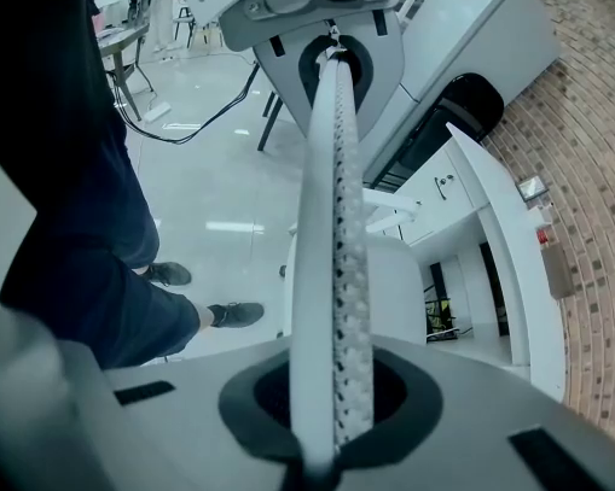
Question: Range to pixel [278, 229]?
Answer: The depth is 94 cm.

Question: Could you estimate how far pixel [255, 263] is from the camera?
Answer: Roughly 85 cm from the viewpoint.

Question: How far does the camera sit from pixel [487, 279]?
Answer: About 64 cm.

Question: What's the depth of pixel [235, 253] in this frame?
Answer: It's 84 cm away.

Question: How far from pixel [196, 194] is pixel [278, 229]?
Answer: That's roughly 49 cm.

